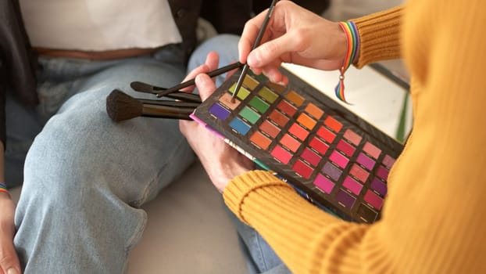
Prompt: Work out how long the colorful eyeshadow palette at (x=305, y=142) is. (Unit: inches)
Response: 10 inches

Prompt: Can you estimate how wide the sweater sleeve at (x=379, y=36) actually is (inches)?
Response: 4 inches

